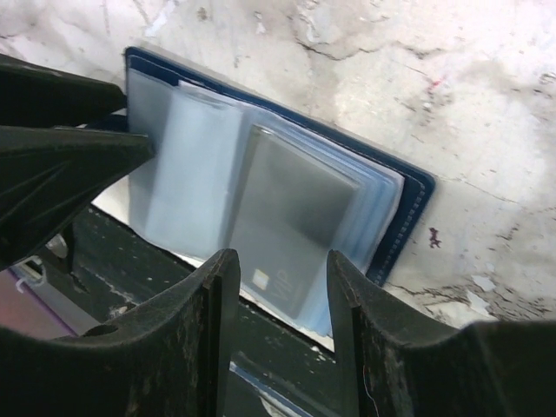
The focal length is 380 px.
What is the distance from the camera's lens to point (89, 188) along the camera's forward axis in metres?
0.18

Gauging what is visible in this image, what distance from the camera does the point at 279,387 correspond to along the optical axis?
24.8cm

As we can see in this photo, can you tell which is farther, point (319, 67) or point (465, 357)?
point (319, 67)

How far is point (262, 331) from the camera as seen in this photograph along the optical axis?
235mm

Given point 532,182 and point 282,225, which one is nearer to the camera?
point 532,182

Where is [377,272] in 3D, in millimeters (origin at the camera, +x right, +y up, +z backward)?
(45, -29, -168)

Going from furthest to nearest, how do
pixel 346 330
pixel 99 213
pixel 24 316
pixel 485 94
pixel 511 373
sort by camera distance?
pixel 24 316 → pixel 99 213 → pixel 485 94 → pixel 346 330 → pixel 511 373

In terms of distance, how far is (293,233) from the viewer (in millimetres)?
176

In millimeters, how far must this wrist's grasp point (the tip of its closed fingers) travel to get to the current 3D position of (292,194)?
33

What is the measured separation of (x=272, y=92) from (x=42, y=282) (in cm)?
34.2

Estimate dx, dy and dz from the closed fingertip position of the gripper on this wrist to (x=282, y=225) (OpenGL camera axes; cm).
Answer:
(0.1, 1.2, -2.8)

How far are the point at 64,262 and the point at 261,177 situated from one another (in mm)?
239

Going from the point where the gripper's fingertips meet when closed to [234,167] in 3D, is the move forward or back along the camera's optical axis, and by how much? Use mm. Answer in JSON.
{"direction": "forward", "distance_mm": 29}

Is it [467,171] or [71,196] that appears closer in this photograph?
[467,171]

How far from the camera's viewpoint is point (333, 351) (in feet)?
0.69

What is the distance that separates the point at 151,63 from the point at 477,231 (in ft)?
0.55

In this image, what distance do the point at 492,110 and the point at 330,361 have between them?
15.8 centimetres

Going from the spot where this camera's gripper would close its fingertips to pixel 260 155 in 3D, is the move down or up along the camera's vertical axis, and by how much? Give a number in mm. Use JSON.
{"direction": "up", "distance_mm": 44}

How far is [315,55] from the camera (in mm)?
147

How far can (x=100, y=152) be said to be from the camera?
169 millimetres

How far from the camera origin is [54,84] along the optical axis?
174mm

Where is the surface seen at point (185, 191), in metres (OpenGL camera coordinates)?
(-0.047, 0.009, -0.196)

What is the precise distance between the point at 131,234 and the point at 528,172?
24.1 cm

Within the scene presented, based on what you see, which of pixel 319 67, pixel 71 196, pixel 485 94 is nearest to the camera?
pixel 485 94

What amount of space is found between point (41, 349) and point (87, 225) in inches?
11.07

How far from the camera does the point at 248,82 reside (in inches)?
6.62

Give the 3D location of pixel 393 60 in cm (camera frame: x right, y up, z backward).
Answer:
(4.2, 5.3, -13.3)
